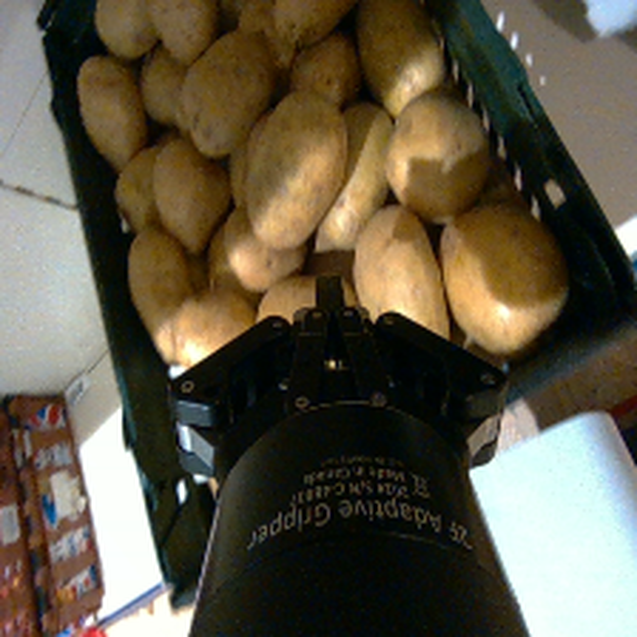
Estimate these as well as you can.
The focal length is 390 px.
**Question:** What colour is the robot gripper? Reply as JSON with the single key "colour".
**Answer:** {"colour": "black"}

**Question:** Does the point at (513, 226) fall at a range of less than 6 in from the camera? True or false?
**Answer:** false

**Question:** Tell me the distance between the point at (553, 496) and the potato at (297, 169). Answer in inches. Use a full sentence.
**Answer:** As the crow flies, the point at (553, 496) to the potato at (297, 169) is 10.4 in.

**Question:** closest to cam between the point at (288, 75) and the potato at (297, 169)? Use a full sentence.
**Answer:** Between the point at (288, 75) and the potato at (297, 169), the one closer to the camera is the potato at (297, 169).

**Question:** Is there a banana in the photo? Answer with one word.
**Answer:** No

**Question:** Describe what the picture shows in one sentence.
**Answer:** A black robot gripper reaches over a dark plastic crate filled with potatoes, with a stack of brownish-red packages visible off to one side.

